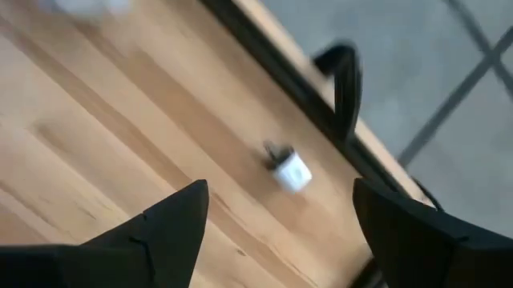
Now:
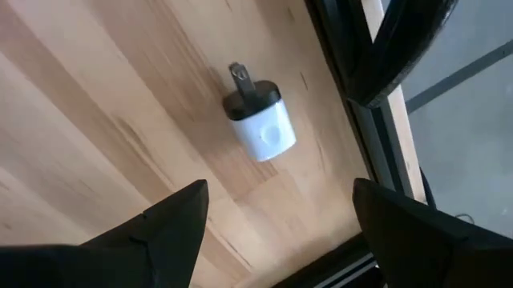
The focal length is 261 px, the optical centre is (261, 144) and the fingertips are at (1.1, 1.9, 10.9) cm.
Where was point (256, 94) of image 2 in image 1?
[281, 155]
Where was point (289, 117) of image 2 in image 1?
[304, 162]
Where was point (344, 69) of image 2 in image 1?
[325, 127]
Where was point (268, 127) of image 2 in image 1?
[293, 169]
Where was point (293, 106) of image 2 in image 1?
[304, 156]
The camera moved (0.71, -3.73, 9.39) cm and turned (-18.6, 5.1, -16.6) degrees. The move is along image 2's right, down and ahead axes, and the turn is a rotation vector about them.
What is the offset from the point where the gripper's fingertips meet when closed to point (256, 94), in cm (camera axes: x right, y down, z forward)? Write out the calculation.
Match in image 1: (281, 155)
Lens distortion: small, but there's too little parallax to triangulate reliably
Estimated depth ~ 12.7 cm
Right of the camera = (x - centre x) * depth / focal length = (256 - 261) * 12.7 / 261 = -0.2 cm
Down from the camera = (y - centre y) * depth / focal length = (94 - 144) * 12.7 / 261 = -2.4 cm
From the fingertips = (right, down, depth) - fingertips = (-0.2, -2.4, 12.7) - (1.1, 1.9, 10.9) = (-1.3, -4.3, 1.8) cm
Between the fingers? no
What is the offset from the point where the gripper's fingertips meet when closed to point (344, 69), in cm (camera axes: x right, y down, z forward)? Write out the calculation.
Match in image 1: (325, 127)
Lens distortion: small
Corrected for the turn = (325, 127) rotated by (18.6, -5.1, 16.6) degrees = (319, 57)
Shift in x = 319 - 344 = -25 px
Pixels from centre = 319 - 261 = 58 px
Depth = (focal length * move right - pixels from centre * move ahead) / shift = (261 * 0.71 - 58 * 9.39) / (-25) = (185.31 - 544.62) / (-25) = -359.31 / (-25) = 14.4 cm
Right of the camera = (x - centre x) * depth / focal length = (344 - 261) * 14.4 / 261 = 4.6 cm
Down from the camera = (y - centre y) * depth / focal length = (69 - 144) * 14.4 / 261 = -4.1 cm
From the fingertips = (right, down, depth) - fingertips = (4.6, -4.1, 14.4) - (1.1, 1.9, 10.9) = (3.5, -6.0, 3.5) cm
Between the fingers? no
